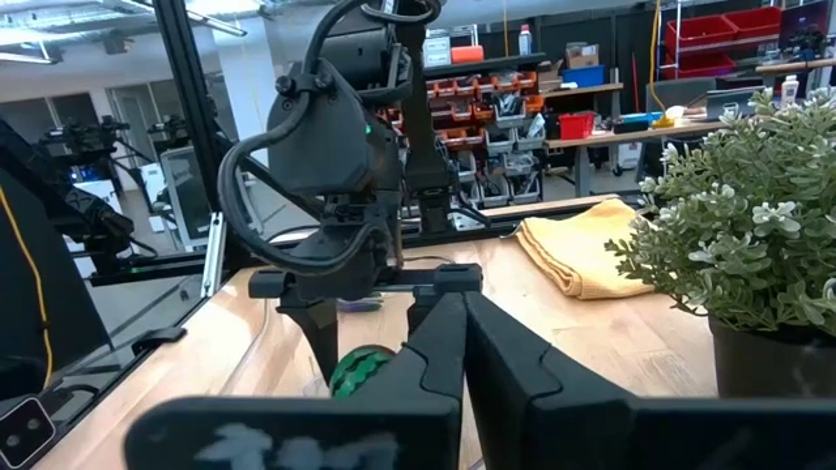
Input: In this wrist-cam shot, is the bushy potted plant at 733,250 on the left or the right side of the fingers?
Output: Right
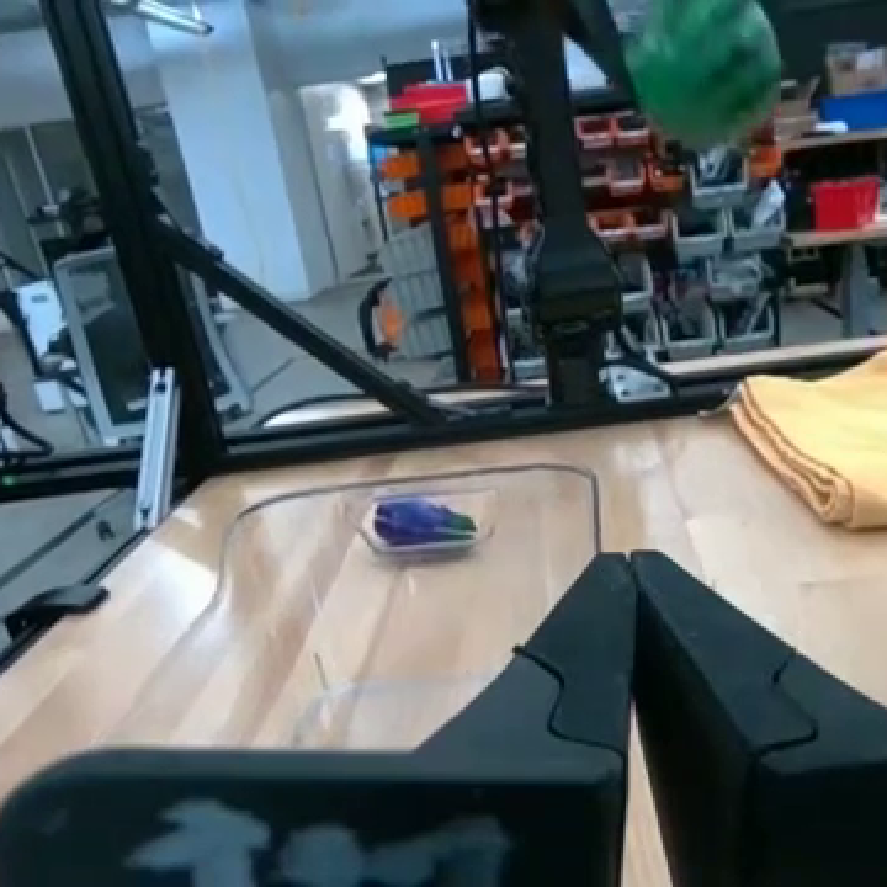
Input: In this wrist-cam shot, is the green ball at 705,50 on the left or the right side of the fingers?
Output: Right
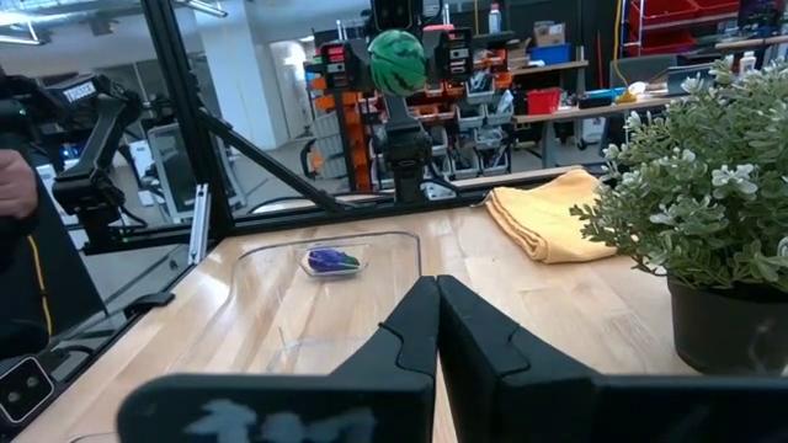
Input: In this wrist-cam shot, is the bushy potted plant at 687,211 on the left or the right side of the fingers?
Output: Right
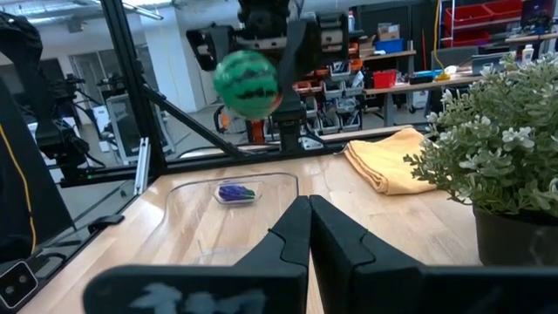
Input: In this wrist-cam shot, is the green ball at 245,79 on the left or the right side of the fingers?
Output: Left
